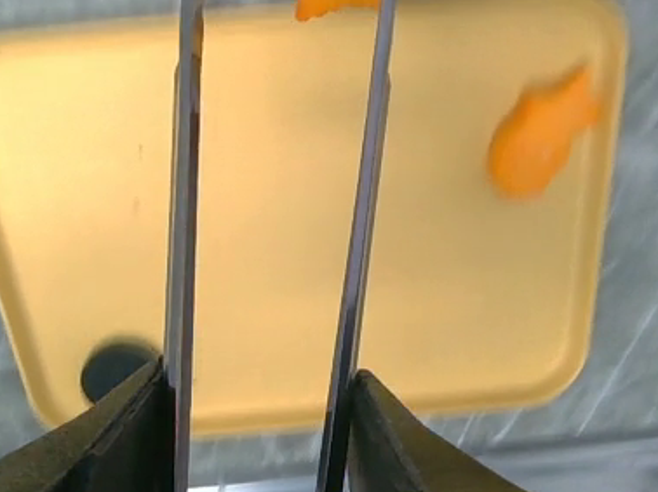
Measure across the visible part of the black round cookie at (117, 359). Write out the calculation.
True size ~ 4.2 cm
Endpoints: (80, 386), (144, 341)
Size in pixels = sqrt((144 - 80)**2 + (386 - 341)**2) = 78 px
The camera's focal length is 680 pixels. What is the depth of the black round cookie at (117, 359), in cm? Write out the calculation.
Depth = focal length * true size / size in pixels = 680 * 4.2 / 78 = 36.6 cm
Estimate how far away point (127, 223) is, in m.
0.339
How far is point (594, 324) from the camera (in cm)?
38.0
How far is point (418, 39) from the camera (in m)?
0.304
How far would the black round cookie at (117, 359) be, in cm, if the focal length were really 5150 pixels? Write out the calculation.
Depth = focal length * true size / size in pixels = 5150 * 4.2 / 78 = 277.3 cm
